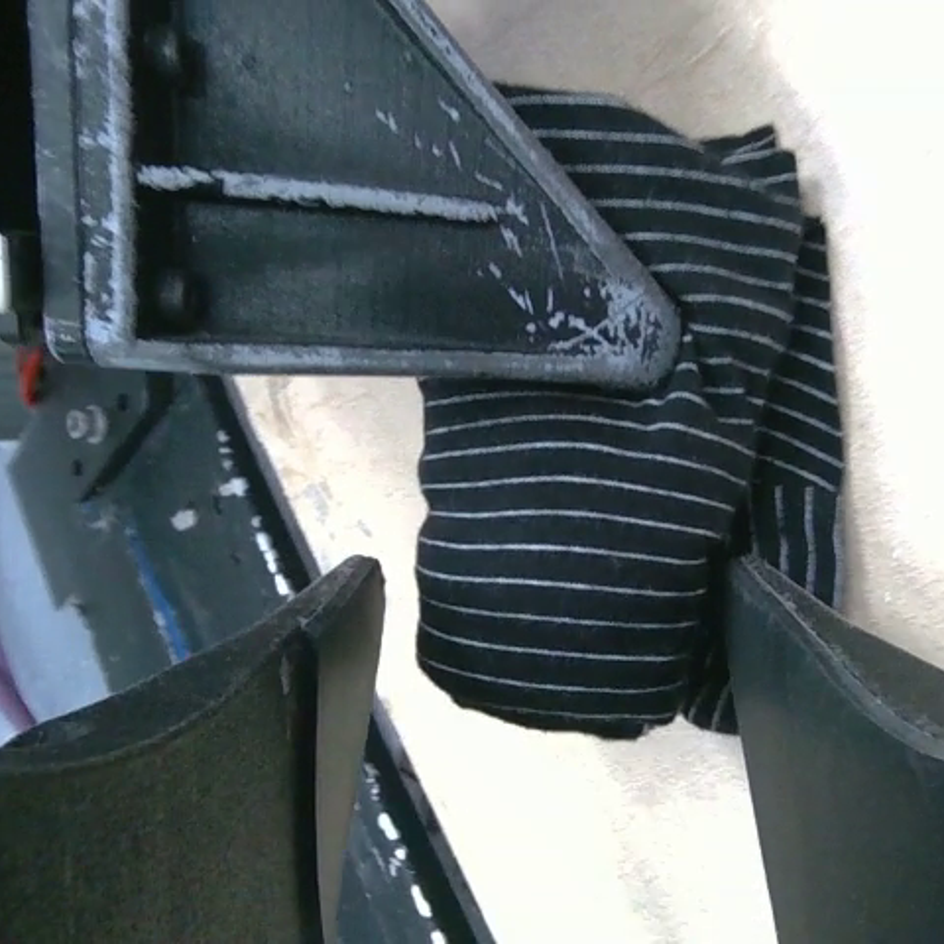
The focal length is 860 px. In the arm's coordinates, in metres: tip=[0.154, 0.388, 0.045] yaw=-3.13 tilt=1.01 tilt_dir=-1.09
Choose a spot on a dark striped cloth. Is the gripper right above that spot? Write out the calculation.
Dark striped cloth: at (600, 492)
Where the gripper would land: (553, 573)
Gap right in the picture: about 0.012 m
Gap up in the picture: about 0.015 m
Picture right, in the arm's axes = (cos(yaw), sin(yaw)) = (cos(-3.13), sin(-3.13)) = (-1.000, -0.012)
Picture up, in the arm's axes = (-sin(yaw), cos(yaw)) = (0.012, -1.000)
Move = gap right * picture right + gap up * picture up = 0.012 * (-1.000, -0.012) + 0.015 * (0.012, -1.000) = (-0.012, -0.015) m
New position = tip + move = (0.154, 0.388) + (-0.012, -0.015) = (0.142, 0.373) m
Distance to move = sqrt((-0.012)^2 + (-0.015)^2) = 0.019 m
Lined up (within 0.02 m)? 0.019 < 0.02, so yes
